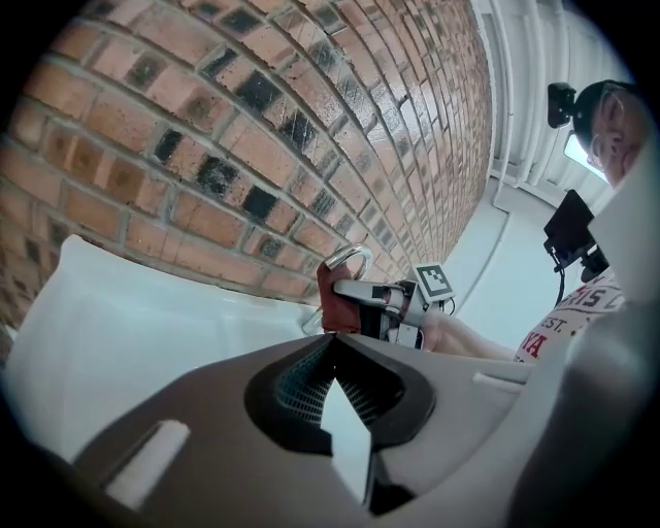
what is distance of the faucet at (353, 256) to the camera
Roughly 266 millimetres.
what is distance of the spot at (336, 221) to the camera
Roughly 324 millimetres.
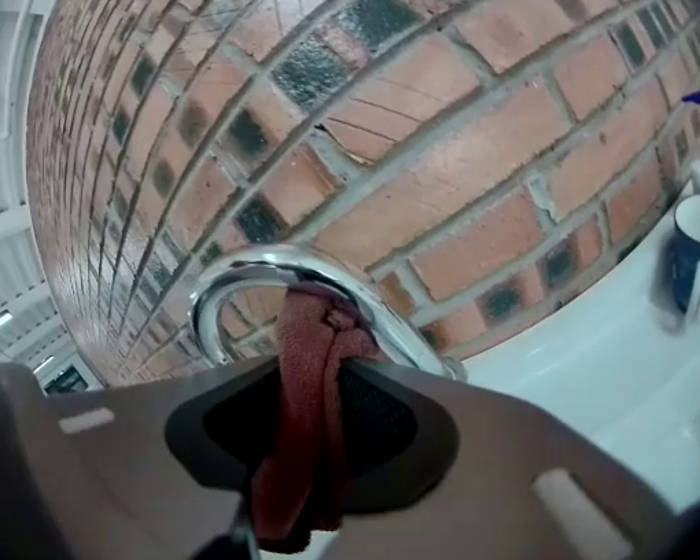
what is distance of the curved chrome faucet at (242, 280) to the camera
Roughly 96 millimetres.
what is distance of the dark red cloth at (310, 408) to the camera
Roughly 88 millimetres.
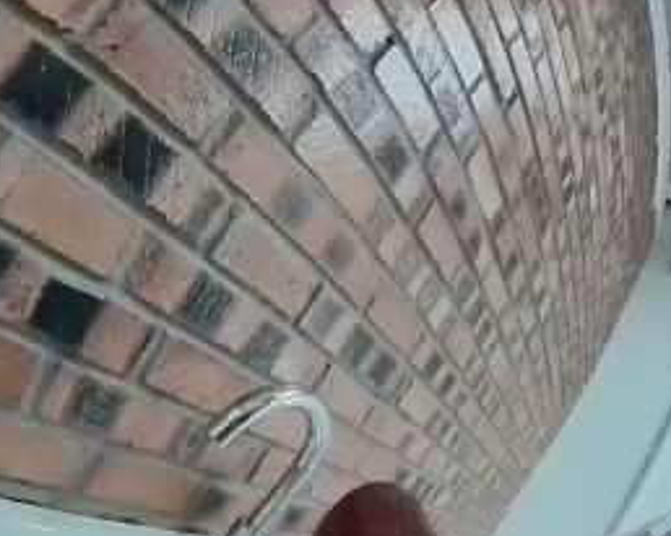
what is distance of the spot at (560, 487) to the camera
Roughly 1207 millimetres.
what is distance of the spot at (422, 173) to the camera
Roughly 484 millimetres.
